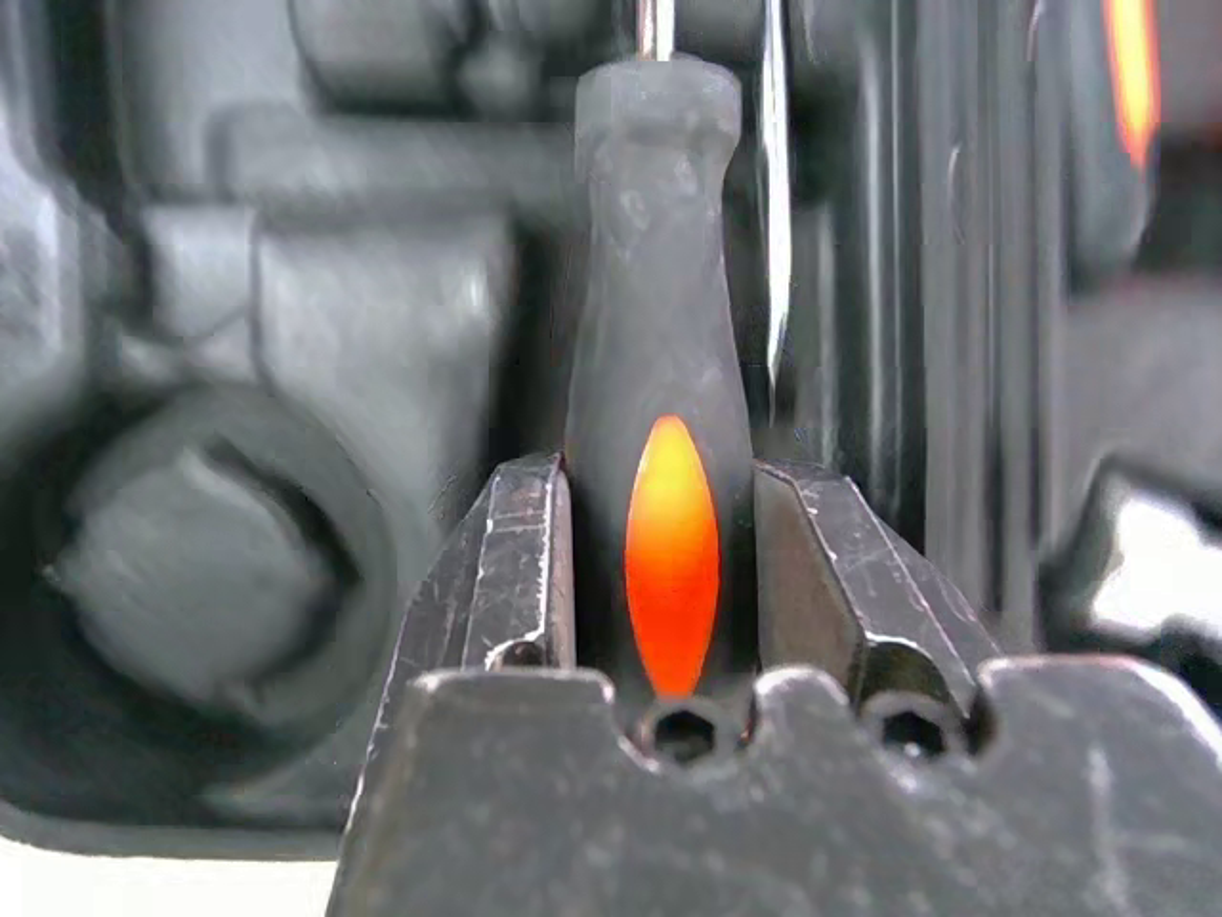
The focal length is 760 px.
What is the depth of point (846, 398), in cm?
11.4
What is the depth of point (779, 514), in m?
0.08
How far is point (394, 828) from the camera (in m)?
0.04
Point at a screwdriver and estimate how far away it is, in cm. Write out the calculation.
Location: (655, 430)
Edges: (576, 355), (736, 350)
Size in the image = √((736 − 576)² + (355 − 350)²) = 160 px
True size ≈ 1.9 cm
Depth = focal length × true size ÷ size in the image = 760 × 1.9 ÷ 160 = 9.0 cm
